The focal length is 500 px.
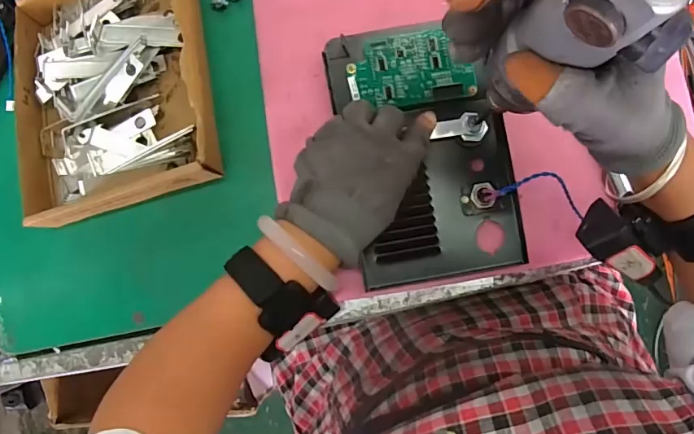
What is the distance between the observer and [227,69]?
40.2 centimetres

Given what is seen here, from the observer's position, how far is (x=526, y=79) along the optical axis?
0.174 m

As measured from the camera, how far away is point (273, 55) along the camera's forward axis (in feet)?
1.318

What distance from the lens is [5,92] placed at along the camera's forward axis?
404 millimetres

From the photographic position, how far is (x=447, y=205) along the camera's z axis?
377 millimetres

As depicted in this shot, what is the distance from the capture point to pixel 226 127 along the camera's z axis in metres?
0.399

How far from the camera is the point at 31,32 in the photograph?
392 mm

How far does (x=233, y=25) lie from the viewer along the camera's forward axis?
0.405 meters
